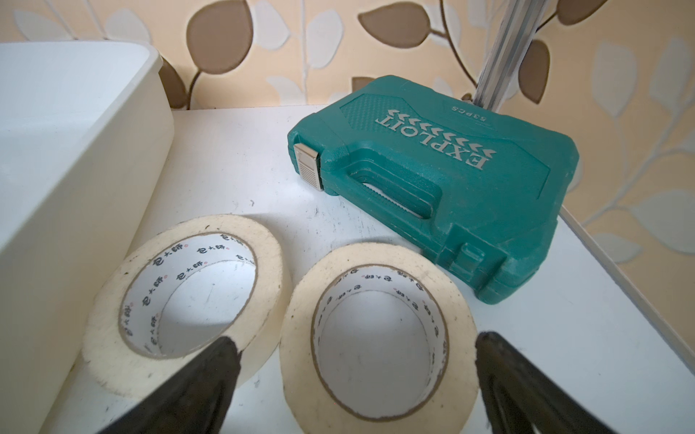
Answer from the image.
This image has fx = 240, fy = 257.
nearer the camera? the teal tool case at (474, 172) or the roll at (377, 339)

the roll

